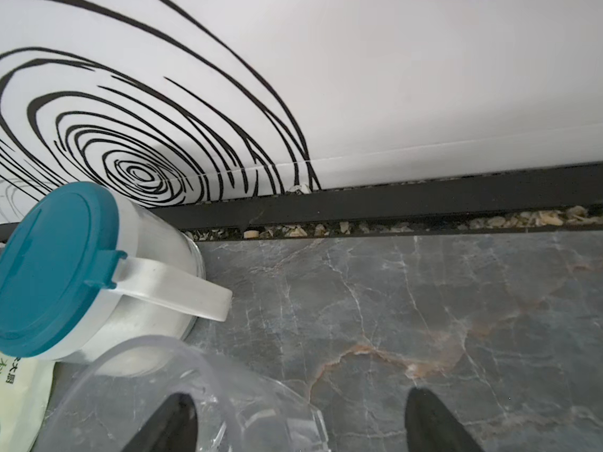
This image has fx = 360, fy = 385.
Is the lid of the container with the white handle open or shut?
Shut

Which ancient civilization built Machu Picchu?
Machu Picchu was built by the Inca.

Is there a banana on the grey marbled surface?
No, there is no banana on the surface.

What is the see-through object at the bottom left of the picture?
It is a clear cup or glass lying on its side.

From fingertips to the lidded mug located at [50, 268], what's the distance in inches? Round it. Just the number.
6

